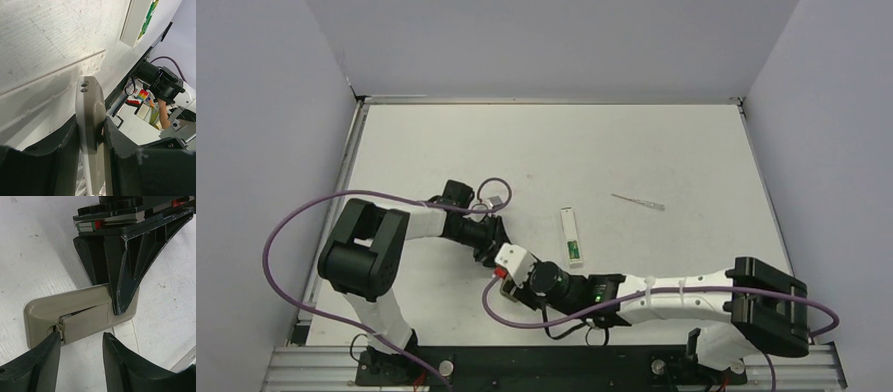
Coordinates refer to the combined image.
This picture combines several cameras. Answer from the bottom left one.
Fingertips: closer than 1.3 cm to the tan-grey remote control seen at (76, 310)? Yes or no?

no

